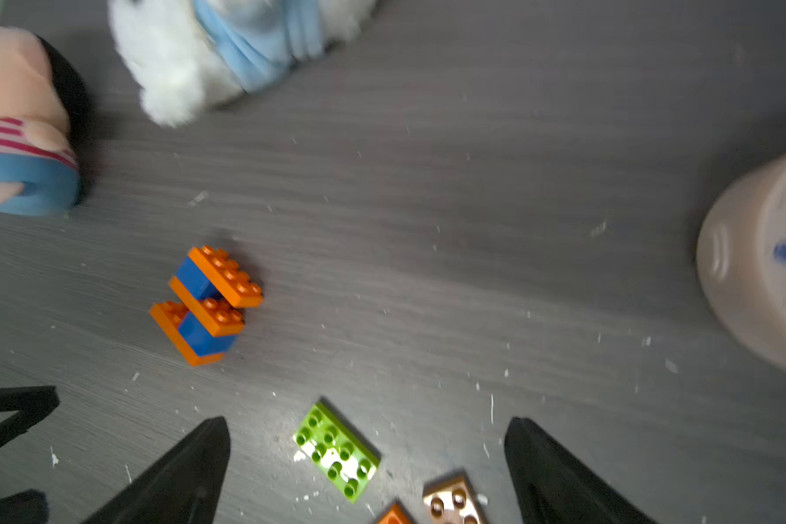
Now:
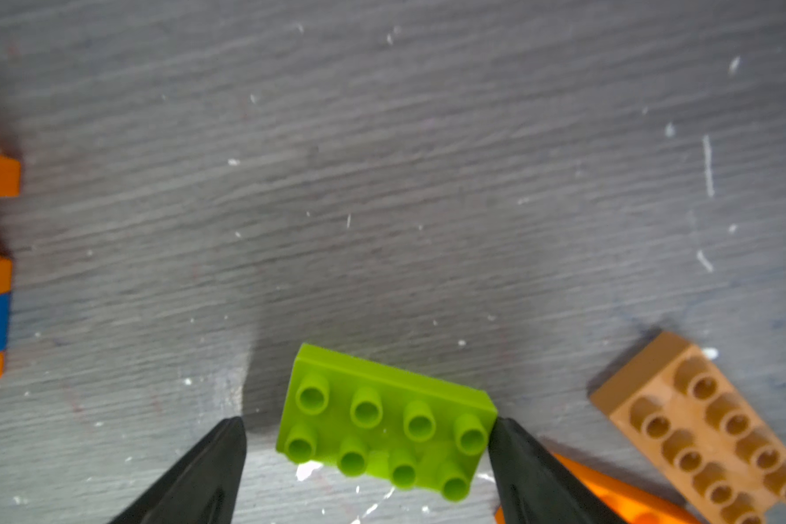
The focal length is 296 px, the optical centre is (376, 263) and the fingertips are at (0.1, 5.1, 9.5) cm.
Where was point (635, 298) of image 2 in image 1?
[452, 452]
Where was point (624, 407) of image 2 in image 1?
[429, 498]
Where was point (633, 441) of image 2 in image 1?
[428, 517]
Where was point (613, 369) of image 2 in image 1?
[435, 482]
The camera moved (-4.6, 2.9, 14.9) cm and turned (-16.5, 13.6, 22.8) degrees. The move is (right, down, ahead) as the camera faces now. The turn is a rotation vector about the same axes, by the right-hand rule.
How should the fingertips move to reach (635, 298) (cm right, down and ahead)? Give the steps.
Same point in image 1: (452, 452)
Lens distortion: small
With the camera's turn undone = (452, 452) rotated by (16.5, -13.6, -22.8) degrees = (418, 321)
Shift in x = 418 − 635 = -217 px
Pixels from centre = 418 − 376 = 42 px
Depth = (focal length × move right − pixels from centre × move ahead) / shift = (296 × (-4.6) − 42 × 14.9) / (-217) = (-1361.6 − 625.8) / (-217) = -1987.4 / (-217) = 9.2 cm
Right of the camera = (x − centre x) × depth / focal length = (635 − 376) × 9.2 / 296 = 8.0 cm
Down from the camera = (y − centre y) × depth / focal length = (298 − 263) × 9.2 / 296 = 1.1 cm
From the fingertips = (right, down, depth) − fingertips = (8.0, 1.1, 9.2) − (0.1, 5.1, 9.5) = (7.9, -4.0, -0.3) cm
Between the fingers? no
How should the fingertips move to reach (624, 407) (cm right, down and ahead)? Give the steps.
Same point in image 1: (429, 498)
Lens distortion: small
With the camera's turn undone = (429, 498) rotated by (16.5, -13.6, -22.8) degrees = (413, 360)
Shift in x = 413 − 624 = -211 px
Pixels from centre = 413 − 376 = 37 px
Depth = (focal length × move right − pixels from centre × move ahead) / shift = (296 × (-4.6) − 37 × 14.9) / (-211) = (-1361.6 − 551.3) / (-211) = -1912.9 / (-211) = 9.1 cm
Right of the camera ≈ 7.6 cm
Down from the camera ≈ 4.1 cm
From the fingertips = (right, down, depth) − fingertips = (7.6, 4.1, 9.1) − (0.1, 5.1, 9.5) = (7.5, -1.0, -0.4) cm
Between the fingers? no
